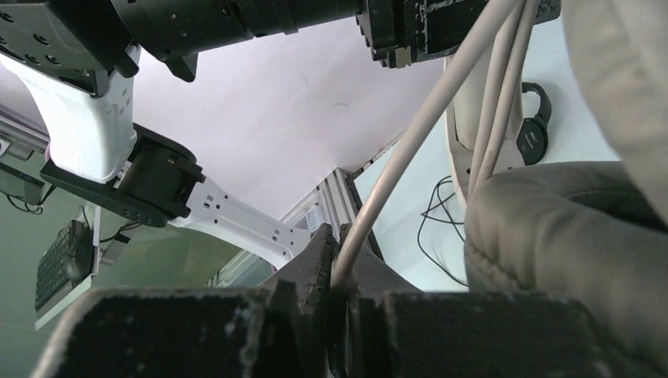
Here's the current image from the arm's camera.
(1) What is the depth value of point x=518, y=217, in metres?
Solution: Maybe 0.083 m.
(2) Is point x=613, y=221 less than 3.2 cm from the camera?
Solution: No.
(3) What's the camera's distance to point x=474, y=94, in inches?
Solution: I'd say 6.8 in.
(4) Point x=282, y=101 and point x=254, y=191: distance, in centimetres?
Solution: The distance is about 25.1 cm.
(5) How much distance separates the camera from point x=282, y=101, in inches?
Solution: Estimated at 27.8 in.
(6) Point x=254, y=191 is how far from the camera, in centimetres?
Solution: It's about 84.4 cm away.
